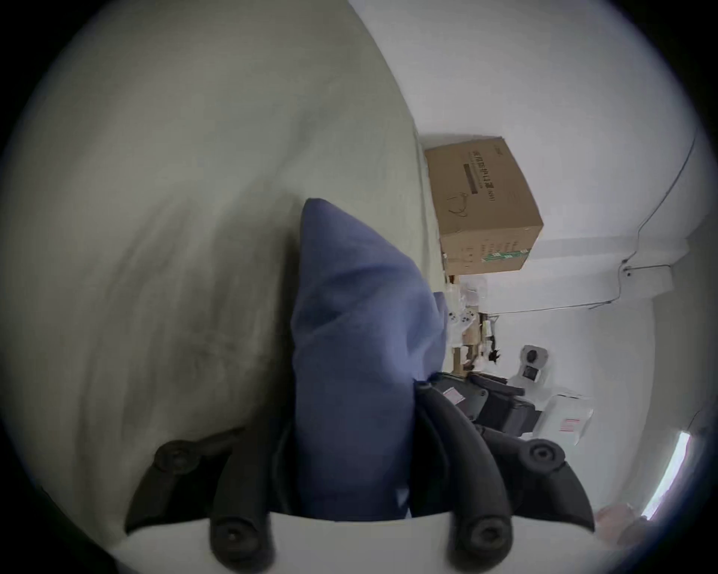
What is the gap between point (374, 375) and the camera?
69 mm

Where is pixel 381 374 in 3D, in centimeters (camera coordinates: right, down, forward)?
(0.8, 3.0, 7.0)

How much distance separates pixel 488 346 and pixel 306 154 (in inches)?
125.88

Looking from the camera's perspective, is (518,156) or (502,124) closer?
(502,124)

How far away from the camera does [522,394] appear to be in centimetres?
14.9

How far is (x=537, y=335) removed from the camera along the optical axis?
248.1cm

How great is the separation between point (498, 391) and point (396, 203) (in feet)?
0.809

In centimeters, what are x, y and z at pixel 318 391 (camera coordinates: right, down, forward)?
(-1.4, 3.6, 6.8)

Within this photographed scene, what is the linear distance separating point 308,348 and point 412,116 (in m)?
1.187

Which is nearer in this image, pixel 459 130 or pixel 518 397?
pixel 518 397

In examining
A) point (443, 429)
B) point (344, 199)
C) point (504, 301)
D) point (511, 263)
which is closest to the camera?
point (443, 429)

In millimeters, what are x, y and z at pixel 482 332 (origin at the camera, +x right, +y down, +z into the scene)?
(1638, 591, 2488)

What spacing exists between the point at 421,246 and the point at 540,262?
2.296 meters

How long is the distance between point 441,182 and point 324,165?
1.030 meters

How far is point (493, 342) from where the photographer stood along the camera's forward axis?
8.731 feet

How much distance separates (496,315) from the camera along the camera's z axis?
2.738 metres

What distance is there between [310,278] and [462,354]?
1.495m

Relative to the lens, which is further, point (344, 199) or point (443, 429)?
point (344, 199)

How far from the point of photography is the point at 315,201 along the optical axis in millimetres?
90

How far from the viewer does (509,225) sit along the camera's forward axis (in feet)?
2.402

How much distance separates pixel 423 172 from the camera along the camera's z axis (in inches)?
25.12

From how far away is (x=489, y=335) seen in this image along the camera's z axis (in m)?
2.618

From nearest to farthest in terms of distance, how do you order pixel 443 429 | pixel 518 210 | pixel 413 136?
1. pixel 443 429
2. pixel 413 136
3. pixel 518 210
